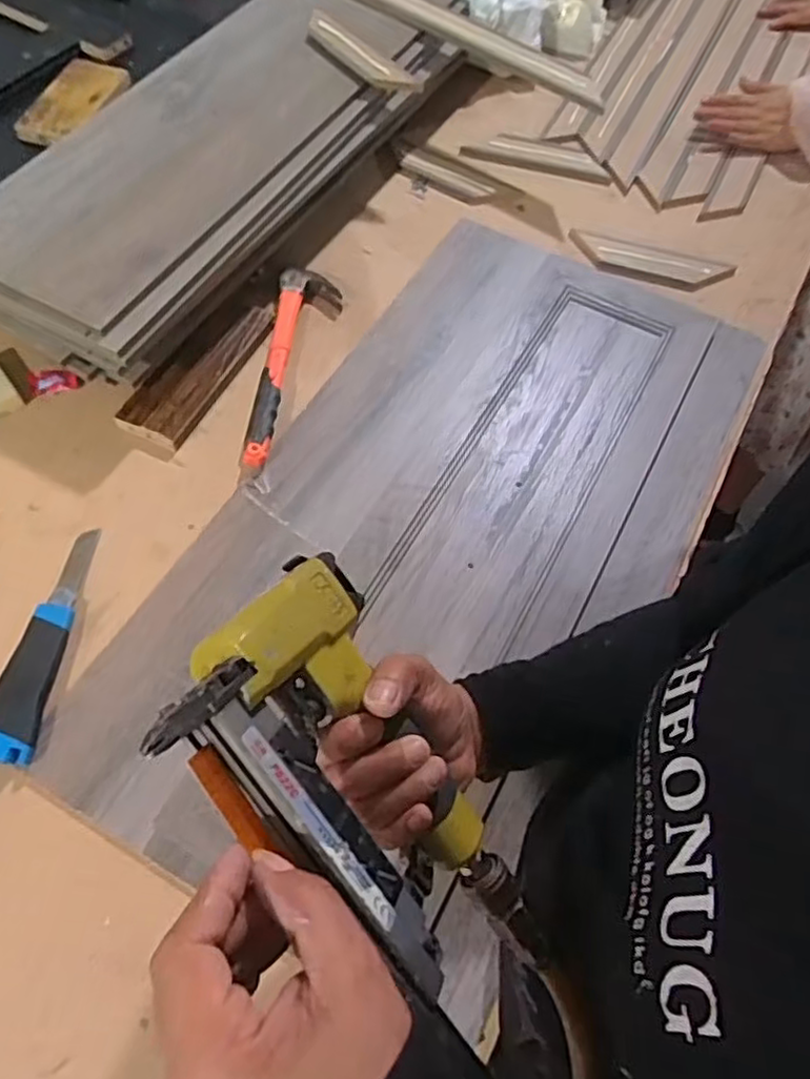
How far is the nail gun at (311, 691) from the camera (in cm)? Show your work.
Edge pixels: (229, 619), (436, 1001)
True size parallel to the image plane ≈ 21.6 cm
Size in the image = √((436 - 229)² + (1001 - 619)²) = 434 px
Focal length ≈ 690 px
Distance = focal length × true size / size in the image = 690 × 21.6 / 434 = 34.3 cm
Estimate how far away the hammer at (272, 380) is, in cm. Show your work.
Edge pixels: (299, 269), (252, 477)
True size parallel to the image plane ≈ 21.3 cm
Size in the image = √((299 - 252)² + (477 - 269)²) = 213 px
Distance = focal length × true size / size in the image = 690 × 21.3 / 213 = 69.0 cm
